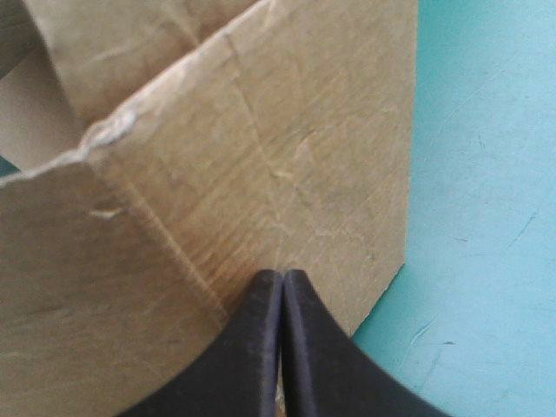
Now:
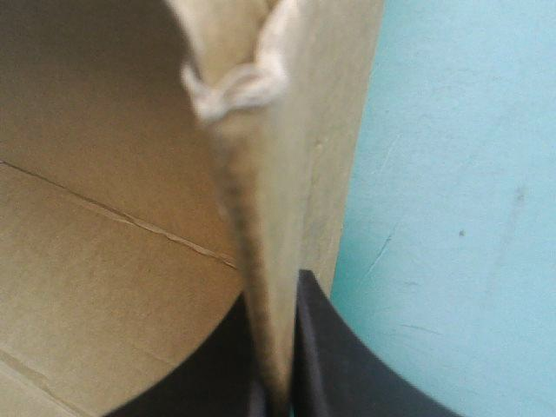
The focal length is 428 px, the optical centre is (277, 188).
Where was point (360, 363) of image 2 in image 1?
on the gripper
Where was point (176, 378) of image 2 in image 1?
on the gripper
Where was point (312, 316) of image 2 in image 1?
on the gripper
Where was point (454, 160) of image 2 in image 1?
out of view
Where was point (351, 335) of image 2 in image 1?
on the gripper
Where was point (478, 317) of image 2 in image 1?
out of view
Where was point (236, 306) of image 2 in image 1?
on the gripper
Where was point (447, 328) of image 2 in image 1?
out of view
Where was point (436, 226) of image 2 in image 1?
out of view
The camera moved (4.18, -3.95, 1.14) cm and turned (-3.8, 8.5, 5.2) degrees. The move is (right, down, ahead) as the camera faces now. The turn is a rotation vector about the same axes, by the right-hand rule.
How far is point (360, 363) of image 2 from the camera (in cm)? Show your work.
Same point in image 1: it moves with the camera, so can't triangulate
Depth by eye ≈ 7.5 cm
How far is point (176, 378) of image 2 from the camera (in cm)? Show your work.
Same point in image 1: it moves with the camera, so can't triangulate
Depth by eye ≈ 6.9 cm
